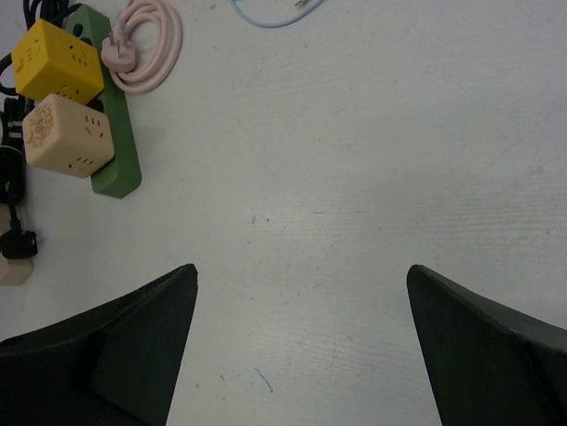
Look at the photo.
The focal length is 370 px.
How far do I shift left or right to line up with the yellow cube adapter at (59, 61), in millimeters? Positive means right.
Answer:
-242
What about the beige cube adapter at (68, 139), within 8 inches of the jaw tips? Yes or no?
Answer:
No.
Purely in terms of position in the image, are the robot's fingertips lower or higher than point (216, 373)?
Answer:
Higher.
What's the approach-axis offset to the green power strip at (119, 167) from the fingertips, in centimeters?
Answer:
21
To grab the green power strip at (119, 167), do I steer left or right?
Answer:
left
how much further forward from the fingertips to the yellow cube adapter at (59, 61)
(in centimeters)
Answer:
27
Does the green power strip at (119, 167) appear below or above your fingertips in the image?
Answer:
Above.
